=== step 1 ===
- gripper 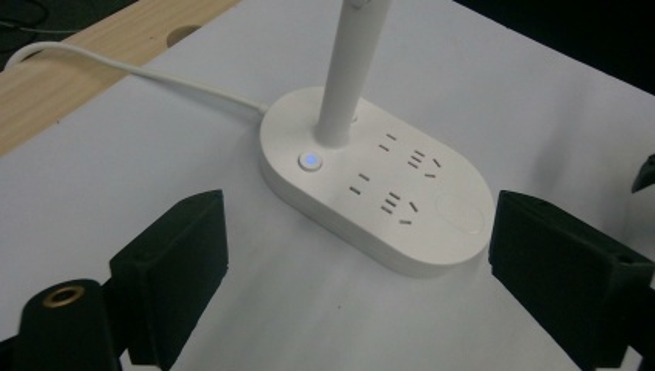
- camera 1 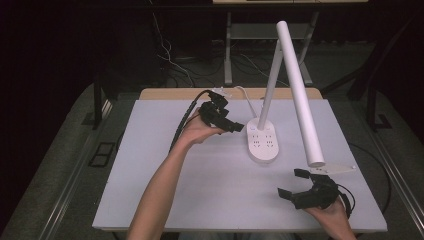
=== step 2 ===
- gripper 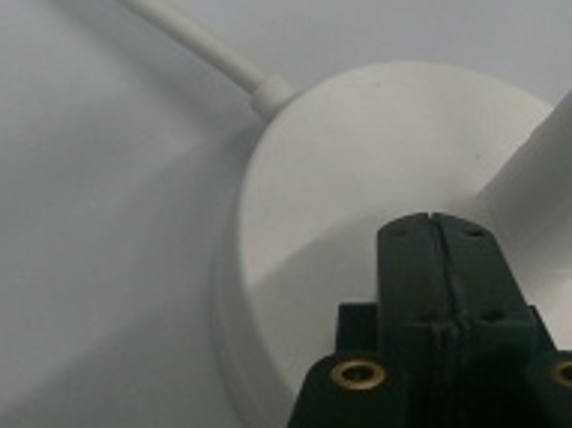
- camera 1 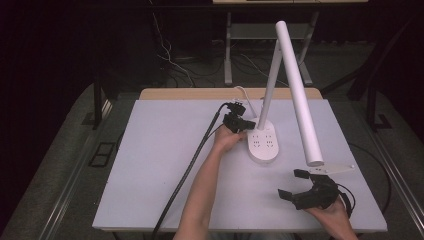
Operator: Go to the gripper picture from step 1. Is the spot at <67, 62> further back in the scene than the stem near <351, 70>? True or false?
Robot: true
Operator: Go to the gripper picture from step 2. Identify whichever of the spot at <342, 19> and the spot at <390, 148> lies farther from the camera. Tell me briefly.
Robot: The spot at <342, 19> is the more distant one.
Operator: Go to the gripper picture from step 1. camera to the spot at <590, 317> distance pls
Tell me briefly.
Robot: About 6.7 centimetres.
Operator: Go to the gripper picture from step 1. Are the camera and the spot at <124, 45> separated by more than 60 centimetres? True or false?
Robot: false
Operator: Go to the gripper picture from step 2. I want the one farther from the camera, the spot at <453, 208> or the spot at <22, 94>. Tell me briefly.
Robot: The spot at <22, 94> is more distant.
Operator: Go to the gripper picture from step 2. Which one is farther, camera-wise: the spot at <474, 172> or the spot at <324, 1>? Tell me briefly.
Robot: The farther one is the spot at <324, 1>.
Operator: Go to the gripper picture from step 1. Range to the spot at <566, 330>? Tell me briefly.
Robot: Depth: 7.2 centimetres.
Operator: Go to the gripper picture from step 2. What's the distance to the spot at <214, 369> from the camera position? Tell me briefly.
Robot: That's 12.9 centimetres.
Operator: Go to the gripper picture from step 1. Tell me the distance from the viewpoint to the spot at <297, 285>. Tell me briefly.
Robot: 21.8 centimetres or so.
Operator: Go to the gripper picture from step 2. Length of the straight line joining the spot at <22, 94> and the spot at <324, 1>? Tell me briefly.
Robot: My estimate is 8.8 centimetres.
